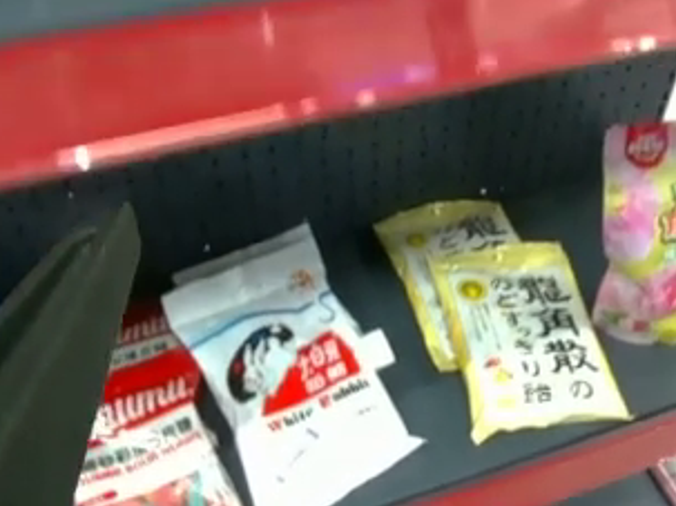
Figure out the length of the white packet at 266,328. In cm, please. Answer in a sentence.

Based on the photo, the length of the white packet at 266,328 is estimated at 21.2 cm.

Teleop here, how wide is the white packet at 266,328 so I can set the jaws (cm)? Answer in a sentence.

From the image, the width of the white packet at 266,328 is estimated at 11.8 cm.

